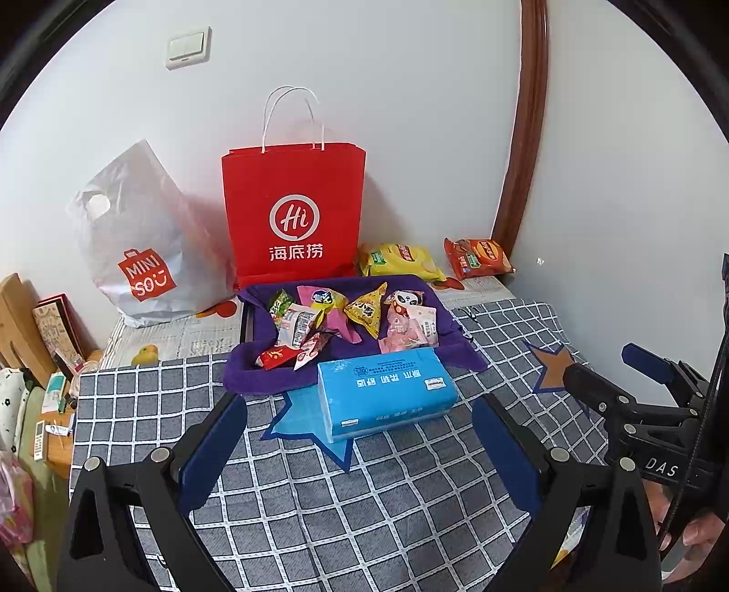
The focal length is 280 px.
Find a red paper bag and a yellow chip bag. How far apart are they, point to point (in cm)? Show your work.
Red paper bag: at (292, 198), depth ≈ 41.5 cm
Yellow chip bag: at (363, 311), depth ≈ 44.4 cm
Offset in the image plane ≈ 21.5 cm
Depth offset = 44.4 − 41.5 = 2.9 cm
Distance = √(offset in the image plane² + depth offset²) = √(21.5² + 2.9²) = 21.7 cm
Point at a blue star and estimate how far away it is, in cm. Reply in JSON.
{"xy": [300, 420], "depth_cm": 32.8}
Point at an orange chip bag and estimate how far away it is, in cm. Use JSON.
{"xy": [472, 257], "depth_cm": 64.3}
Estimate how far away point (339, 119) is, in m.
0.458
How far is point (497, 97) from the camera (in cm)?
47.9
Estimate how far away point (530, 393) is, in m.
0.376
